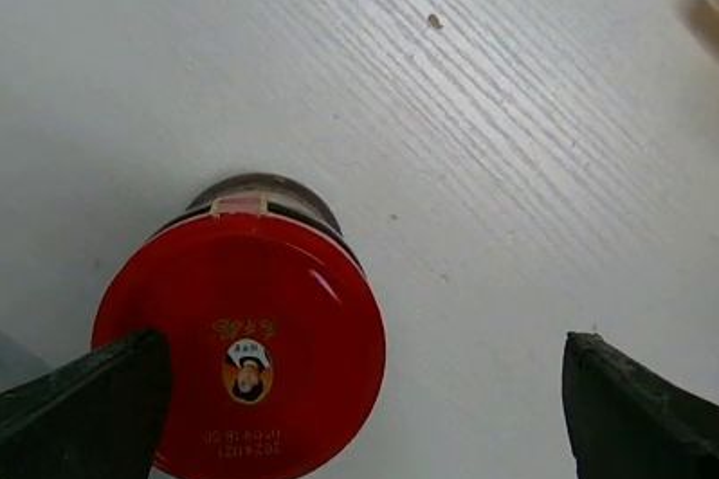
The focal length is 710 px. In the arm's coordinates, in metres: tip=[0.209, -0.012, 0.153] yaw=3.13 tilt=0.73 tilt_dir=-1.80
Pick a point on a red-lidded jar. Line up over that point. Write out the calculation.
Red-lidded jar: at (251, 283)
Going straight down, the gripper lands at: (355, 330)
Error right in the image ≈ -0.023 m
Error up in the image ≈ 0.012 m
Image right, in the arm's axes = (cos(yaw), sin(yaw)) = (cos(3.13), sin(3.13)) = (-1.000, 0.012)
Image up, in the arm's axes = (-sin(yaw), cos(yaw)) = (-0.012, -1.000)
Move = error right × image right + error up × image up = -0.023 × (-1.000, 0.012) + 0.012 × (-0.012, -1.000) = (0.023, -0.012) m
Target = tip + move = (0.209, -0.012) + (0.023, -0.012) = (0.232, -0.024) m
Distance to move = √(0.023² + (-0.012)²) = 0.026 m
Already lined up (within 0.02 m)? 0.026 ≥ 0.02, so no
